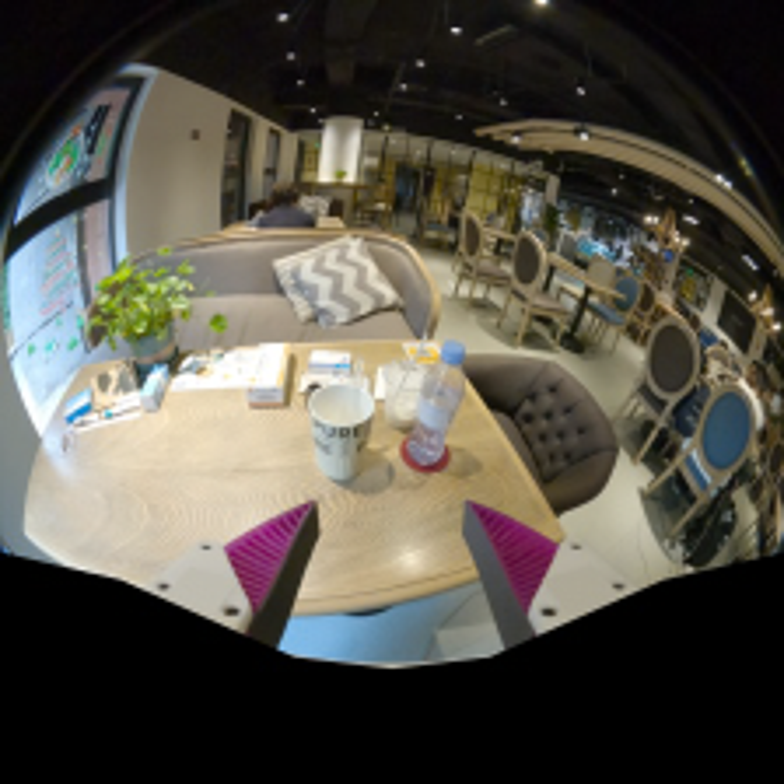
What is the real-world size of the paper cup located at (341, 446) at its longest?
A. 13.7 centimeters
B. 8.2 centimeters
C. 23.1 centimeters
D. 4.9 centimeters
A. 13.7 centimeters

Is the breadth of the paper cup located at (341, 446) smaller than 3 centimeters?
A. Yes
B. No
B. No

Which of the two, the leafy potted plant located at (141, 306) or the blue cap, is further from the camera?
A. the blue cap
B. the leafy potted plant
B. the leafy potted plant

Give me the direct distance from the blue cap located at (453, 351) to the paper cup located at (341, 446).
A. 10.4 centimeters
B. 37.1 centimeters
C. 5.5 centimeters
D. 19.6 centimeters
D. 19.6 centimeters

